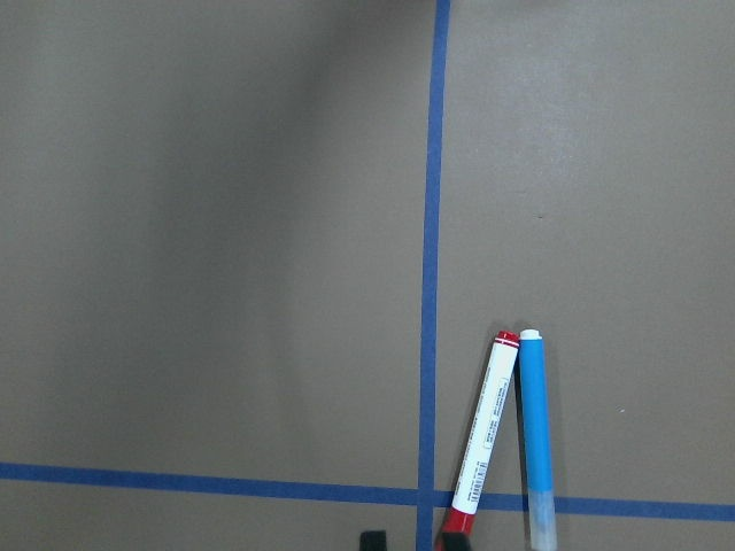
Q: What distance separates pixel (x=706, y=328) from the camera in mm? A rough figure will do.
A: Approximately 349mm.
Q: Estimate the distance from the camera to pixel (x=31, y=227). (Unit: mm) A rough figure will do.
A: Roughly 365mm from the viewpoint.
Q: Please estimate how far pixel (x=31, y=227) lies from pixel (x=122, y=138). (Unit: mm) A rough figure will do.
A: They're about 87mm apart.
Q: Depth of pixel (x=122, y=138) from the viewer in mm? A rough figure will do.
A: Estimated at 374mm.
